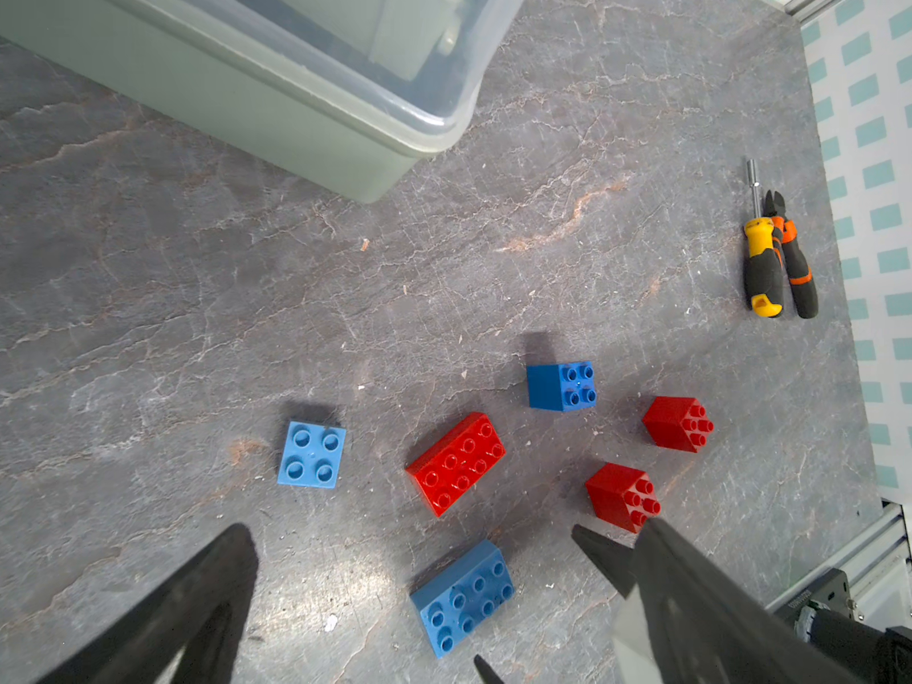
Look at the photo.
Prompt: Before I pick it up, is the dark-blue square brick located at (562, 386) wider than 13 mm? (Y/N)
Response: Y

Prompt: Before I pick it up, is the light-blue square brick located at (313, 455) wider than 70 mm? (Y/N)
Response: N

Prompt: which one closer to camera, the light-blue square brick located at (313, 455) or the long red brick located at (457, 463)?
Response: The light-blue square brick

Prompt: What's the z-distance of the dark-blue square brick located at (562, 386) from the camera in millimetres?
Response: 276 mm

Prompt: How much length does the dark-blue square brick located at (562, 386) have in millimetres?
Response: 49 mm

